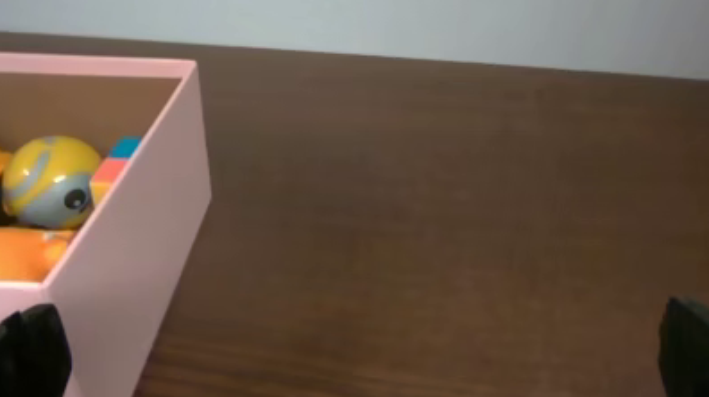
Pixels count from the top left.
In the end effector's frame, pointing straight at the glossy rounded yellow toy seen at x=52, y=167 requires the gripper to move down.
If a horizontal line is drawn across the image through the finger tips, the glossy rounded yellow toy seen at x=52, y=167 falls above it.
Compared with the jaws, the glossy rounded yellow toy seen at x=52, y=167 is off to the left.
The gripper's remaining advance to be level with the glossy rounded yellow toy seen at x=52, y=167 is 0.22 meters.
